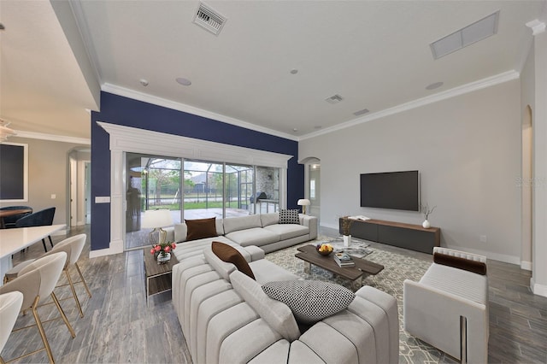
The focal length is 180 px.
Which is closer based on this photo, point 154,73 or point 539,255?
point 539,255

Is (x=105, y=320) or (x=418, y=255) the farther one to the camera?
(x=418, y=255)

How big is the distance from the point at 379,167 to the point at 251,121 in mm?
3778

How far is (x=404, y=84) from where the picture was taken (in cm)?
348

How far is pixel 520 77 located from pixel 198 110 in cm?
616

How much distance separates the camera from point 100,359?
145 centimetres

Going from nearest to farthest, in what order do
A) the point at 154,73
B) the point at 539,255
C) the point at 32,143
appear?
the point at 539,255
the point at 154,73
the point at 32,143

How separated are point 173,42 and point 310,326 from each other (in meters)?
3.45

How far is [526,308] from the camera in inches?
79.5

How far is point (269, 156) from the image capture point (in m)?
6.13

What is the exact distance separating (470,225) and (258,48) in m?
4.95

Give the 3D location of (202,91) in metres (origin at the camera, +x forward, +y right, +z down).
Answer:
(3.73, -1.44, -1.84)

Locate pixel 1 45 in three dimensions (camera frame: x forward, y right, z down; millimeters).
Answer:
(1921, -2840, -1422)

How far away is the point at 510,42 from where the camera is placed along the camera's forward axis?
2.49 m

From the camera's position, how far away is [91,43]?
2469mm

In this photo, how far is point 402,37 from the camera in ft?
7.82

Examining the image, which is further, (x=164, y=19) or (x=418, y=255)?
(x=418, y=255)

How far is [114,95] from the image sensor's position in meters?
3.65

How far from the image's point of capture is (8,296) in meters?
0.99

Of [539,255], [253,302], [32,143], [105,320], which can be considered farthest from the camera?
[32,143]

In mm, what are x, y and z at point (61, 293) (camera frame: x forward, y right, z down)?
(2307, -2661, 1397)

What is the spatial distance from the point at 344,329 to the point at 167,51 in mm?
3660

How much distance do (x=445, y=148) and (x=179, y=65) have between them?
5.31 m
